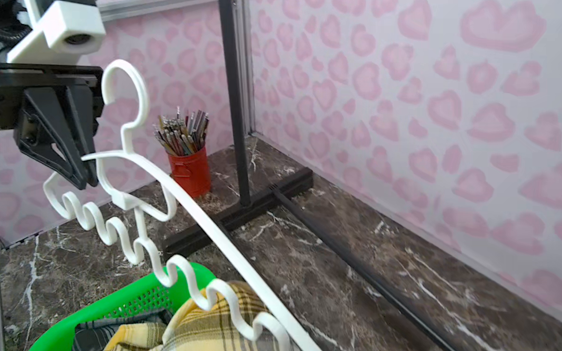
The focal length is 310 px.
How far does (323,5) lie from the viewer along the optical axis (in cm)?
67.0

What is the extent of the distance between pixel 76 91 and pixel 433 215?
25.84 inches

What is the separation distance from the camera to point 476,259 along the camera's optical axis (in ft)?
2.093

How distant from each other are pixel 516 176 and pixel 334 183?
14.48 inches

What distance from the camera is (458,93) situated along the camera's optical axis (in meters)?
0.552

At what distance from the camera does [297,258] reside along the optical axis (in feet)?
2.030

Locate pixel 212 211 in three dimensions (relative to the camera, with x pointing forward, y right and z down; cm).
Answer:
(71.5, -16.4, 7.7)

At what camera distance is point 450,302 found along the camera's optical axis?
0.555 meters

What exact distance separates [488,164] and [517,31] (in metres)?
0.195

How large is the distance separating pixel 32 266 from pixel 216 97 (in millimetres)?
605

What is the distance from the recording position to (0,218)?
65.4cm

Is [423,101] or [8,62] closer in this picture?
[8,62]

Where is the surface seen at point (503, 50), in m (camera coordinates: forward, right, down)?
(0.487, 0.320, -0.171)

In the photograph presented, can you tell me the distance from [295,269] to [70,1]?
0.518 m

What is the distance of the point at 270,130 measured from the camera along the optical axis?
0.979 meters

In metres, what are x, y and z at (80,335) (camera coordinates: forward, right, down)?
(0.353, -0.242, 0.179)

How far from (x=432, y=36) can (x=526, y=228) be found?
13.03 inches

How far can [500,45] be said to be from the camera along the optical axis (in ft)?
1.602

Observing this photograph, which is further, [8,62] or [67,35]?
[8,62]

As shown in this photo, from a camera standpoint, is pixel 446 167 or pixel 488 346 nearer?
pixel 488 346

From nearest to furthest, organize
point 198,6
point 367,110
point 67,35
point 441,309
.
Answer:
point 67,35 → point 441,309 → point 367,110 → point 198,6

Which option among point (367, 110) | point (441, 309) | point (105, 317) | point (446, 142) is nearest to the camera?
point (105, 317)

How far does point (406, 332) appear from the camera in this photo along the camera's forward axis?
0.514m
